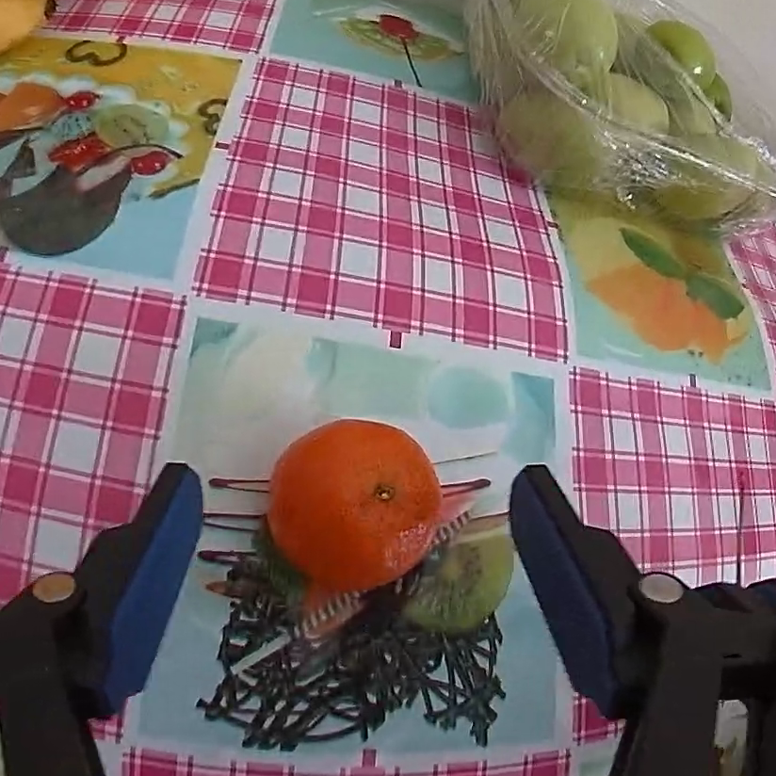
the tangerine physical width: 0.04 metres
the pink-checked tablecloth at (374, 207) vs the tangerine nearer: the tangerine
